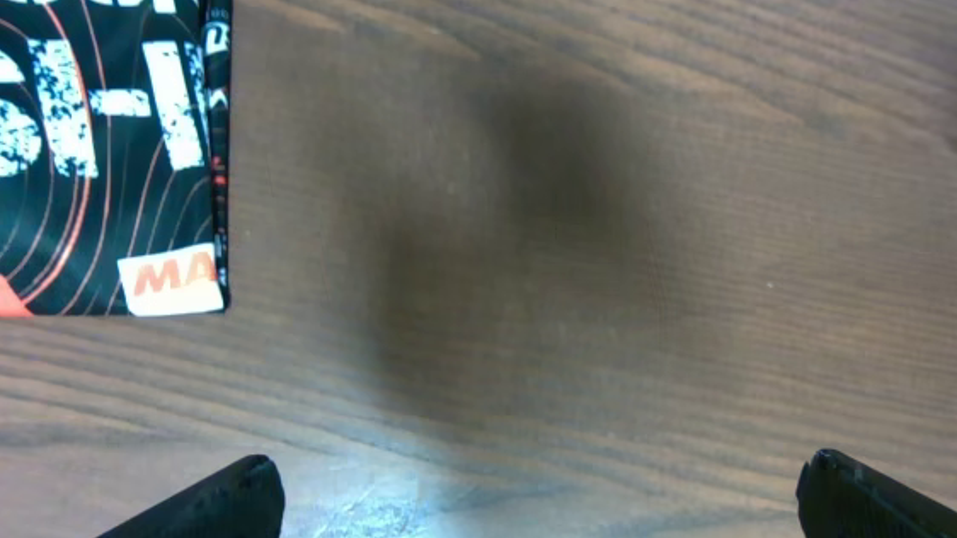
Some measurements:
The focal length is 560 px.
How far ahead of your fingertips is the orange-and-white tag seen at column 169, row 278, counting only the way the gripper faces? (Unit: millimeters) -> 116 millimeters in the pointing direction.
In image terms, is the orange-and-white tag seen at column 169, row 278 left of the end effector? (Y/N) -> Y
